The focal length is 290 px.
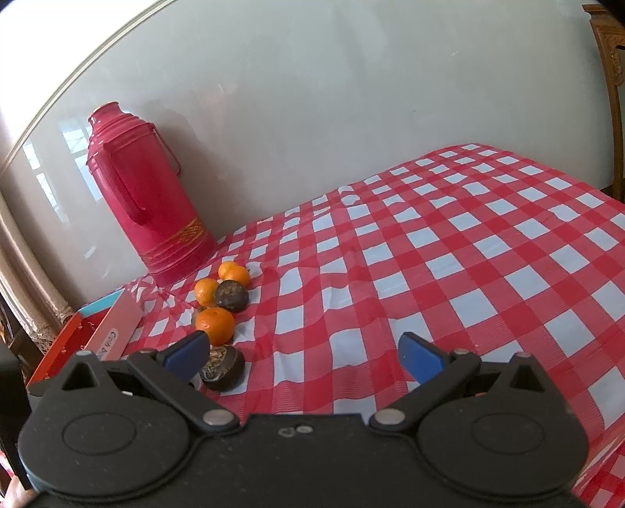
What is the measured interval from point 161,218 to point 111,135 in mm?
174

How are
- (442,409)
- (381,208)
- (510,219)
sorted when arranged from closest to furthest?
(442,409) < (510,219) < (381,208)

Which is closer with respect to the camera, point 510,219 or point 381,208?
point 510,219

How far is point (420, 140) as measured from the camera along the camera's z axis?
20.14 inches

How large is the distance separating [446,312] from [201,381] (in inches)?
8.88

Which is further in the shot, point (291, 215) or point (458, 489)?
point (291, 215)

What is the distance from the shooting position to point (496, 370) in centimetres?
7.4

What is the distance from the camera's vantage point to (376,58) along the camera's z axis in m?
0.434

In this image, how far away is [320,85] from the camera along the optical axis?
1.525ft

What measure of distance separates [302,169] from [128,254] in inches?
18.61

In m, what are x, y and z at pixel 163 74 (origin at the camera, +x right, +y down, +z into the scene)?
(-0.280, -0.381, 0.436)

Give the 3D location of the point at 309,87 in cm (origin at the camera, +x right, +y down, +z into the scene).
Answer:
(1.0, -33.0, 46.7)

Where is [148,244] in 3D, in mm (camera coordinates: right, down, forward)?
(-271, -37, 455)

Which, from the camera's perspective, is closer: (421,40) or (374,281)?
(374,281)

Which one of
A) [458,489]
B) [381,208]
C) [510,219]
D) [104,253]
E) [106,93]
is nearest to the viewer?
[458,489]

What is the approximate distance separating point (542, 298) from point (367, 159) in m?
0.440

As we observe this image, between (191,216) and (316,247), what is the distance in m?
0.256

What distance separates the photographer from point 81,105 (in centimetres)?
44.3

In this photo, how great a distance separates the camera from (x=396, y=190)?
43.4cm

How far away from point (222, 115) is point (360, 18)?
1.084 ft

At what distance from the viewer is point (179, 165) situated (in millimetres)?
532

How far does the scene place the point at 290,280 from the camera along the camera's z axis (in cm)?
33.9

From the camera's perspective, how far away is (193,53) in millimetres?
421
